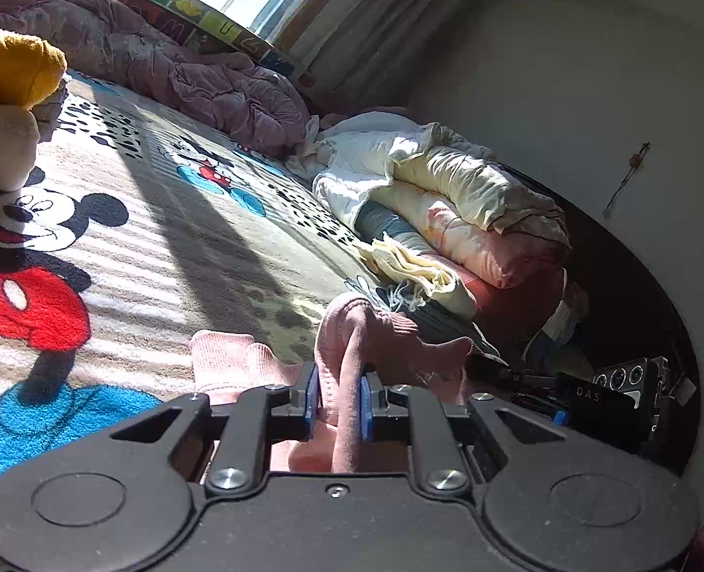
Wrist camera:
Input: What is the distance between the camera and the Mickey Mouse blanket near <149, 264>? Round it. Say it as you would aloud.
Output: twenty-eight centimetres
Input: What is the distance between the camera and pixel <165, 253>? Round it. Say it as you would aloud.
Output: thirty-one centimetres
Input: What is the distance between the camera and pixel <252, 1>? Round it. Say it as you would aloud.
Output: one hundred twenty-seven centimetres
